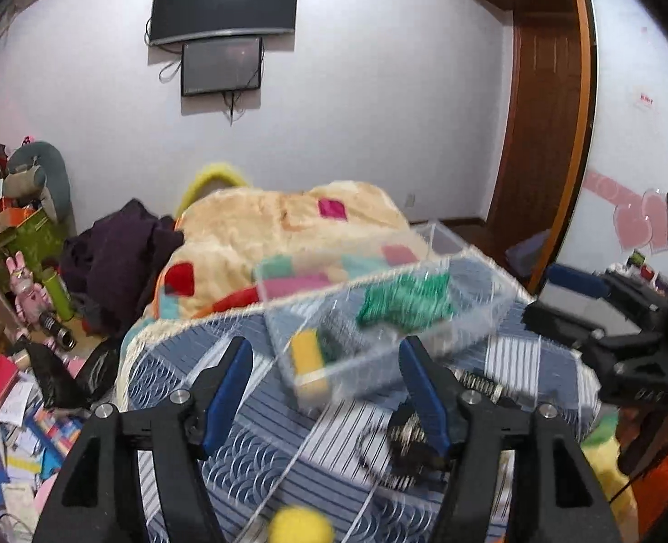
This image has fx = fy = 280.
the blue patterned bed cover at (254, 441) depth estimate	0.211 meters
depth reading for the yellow-green sponge at (311, 354)	0.247 meters
estimated depth of the point at (560, 238)	1.040 meters
